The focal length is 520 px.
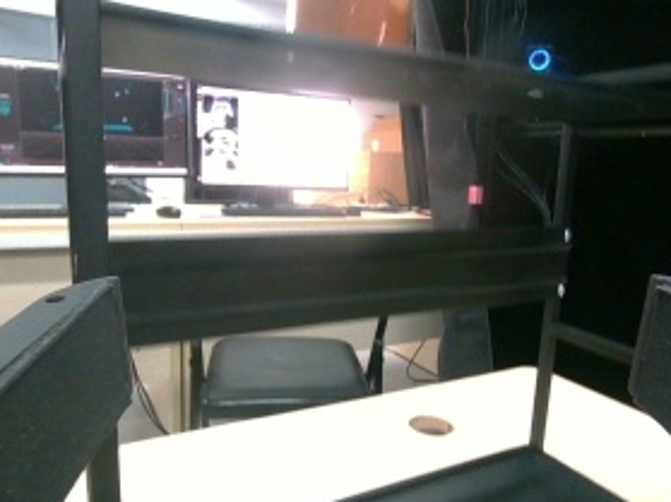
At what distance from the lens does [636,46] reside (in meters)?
1.284

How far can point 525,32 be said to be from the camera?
1.573m

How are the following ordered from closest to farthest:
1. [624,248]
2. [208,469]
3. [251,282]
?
1. [251,282]
2. [208,469]
3. [624,248]

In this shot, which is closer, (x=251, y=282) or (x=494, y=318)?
(x=251, y=282)

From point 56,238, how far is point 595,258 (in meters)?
1.446

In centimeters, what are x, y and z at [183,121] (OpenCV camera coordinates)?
(-52.9, -45.3, 182.3)

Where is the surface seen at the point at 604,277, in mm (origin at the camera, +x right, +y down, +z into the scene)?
(733, 73, 1431)

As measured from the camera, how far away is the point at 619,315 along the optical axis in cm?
139.5

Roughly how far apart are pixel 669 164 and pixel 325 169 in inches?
44.58

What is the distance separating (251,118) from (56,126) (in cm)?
62.9

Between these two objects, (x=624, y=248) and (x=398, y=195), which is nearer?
(x=624, y=248)

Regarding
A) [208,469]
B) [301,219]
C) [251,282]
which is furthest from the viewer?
[301,219]

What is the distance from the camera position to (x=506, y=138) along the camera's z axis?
1597 millimetres

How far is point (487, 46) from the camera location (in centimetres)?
155.0

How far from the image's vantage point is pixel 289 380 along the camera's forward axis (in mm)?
1214

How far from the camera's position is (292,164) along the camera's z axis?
1.953 m

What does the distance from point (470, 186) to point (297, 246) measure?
140.5cm

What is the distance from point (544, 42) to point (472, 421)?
1322mm

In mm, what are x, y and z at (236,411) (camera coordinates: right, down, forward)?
(-219, 358, 1151)

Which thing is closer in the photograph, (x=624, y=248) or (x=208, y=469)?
(x=208, y=469)

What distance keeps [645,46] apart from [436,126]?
58.2 cm

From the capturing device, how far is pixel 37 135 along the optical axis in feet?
5.227

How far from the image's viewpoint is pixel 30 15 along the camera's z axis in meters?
2.879
